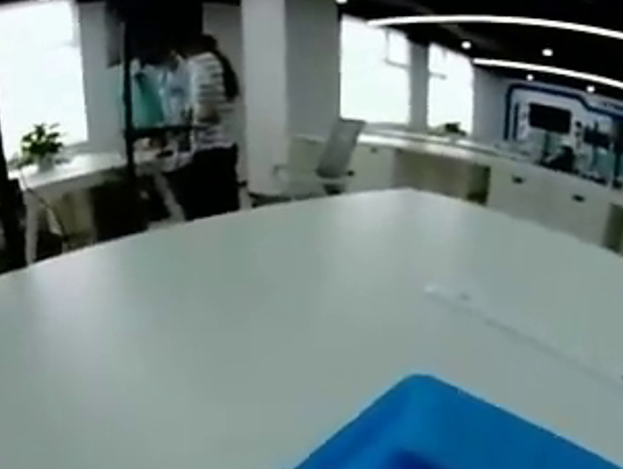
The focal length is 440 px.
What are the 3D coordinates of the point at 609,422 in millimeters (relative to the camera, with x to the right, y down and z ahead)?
(237, 121, 259)

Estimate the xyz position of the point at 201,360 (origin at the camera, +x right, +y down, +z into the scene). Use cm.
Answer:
(-8.6, 9.6, 32.1)

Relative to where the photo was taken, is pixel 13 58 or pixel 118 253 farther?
pixel 13 58

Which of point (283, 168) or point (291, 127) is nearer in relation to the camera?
point (283, 168)

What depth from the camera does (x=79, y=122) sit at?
3.648 meters

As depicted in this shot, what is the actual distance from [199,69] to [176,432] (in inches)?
75.37

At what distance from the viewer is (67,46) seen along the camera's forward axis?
3.384 m

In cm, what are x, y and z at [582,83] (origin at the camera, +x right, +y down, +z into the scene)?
(386.8, -250.3, 523.3)

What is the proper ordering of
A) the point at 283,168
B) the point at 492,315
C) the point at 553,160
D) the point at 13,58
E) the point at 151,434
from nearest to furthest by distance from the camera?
the point at 151,434, the point at 492,315, the point at 283,168, the point at 13,58, the point at 553,160

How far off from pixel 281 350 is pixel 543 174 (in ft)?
7.733

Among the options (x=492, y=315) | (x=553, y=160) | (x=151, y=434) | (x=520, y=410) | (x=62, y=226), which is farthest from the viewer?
(x=553, y=160)

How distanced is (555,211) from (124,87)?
2.165 metres

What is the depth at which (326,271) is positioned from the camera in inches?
20.31

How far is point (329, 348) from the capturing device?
0.344 meters

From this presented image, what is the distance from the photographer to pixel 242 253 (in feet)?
1.888

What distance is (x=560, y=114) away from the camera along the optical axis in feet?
13.737

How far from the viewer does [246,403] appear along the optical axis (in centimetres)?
27.0

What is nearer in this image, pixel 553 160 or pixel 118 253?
pixel 118 253

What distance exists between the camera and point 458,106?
592.6 centimetres

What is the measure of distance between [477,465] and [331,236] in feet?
1.576

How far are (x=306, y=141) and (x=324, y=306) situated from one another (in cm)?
323.8

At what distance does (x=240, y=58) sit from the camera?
440.5cm

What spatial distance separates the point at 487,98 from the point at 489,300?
256.98 inches
